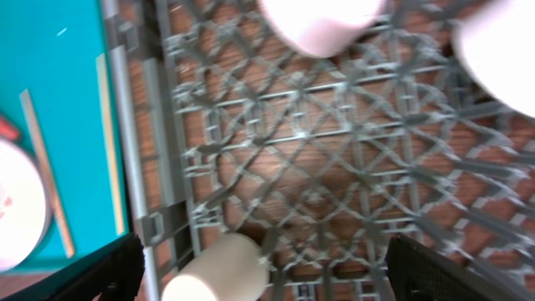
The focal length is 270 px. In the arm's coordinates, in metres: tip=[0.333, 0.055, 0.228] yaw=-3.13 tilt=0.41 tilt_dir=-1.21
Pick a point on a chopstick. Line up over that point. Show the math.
Chopstick: at (36, 136)
Where the gripper would land: (294, 170)
Gap right in the image ≈ -0.367 m
Gap up in the image ≈ 0.038 m
Image right, in the arm's axes = (cos(yaw), sin(yaw)) = (cos(-3.13), sin(-3.13)) = (-1.000, -0.012)
Image up, in the arm's axes = (-sin(yaw), cos(yaw)) = (0.012, -1.000)
Move = gap right × image right + gap up × image up = -0.367 × (-1.000, -0.012) + 0.038 × (0.012, -1.000) = (0.367, -0.034) m
New position = tip + move = (0.333, 0.055) + (0.367, -0.034) = (0.700, 0.021) m
Length of the move = √(0.367² + (-0.034)²) = 0.369 m
Lined up already (within 0.02 m)? 0.369 ≥ 0.02, so no
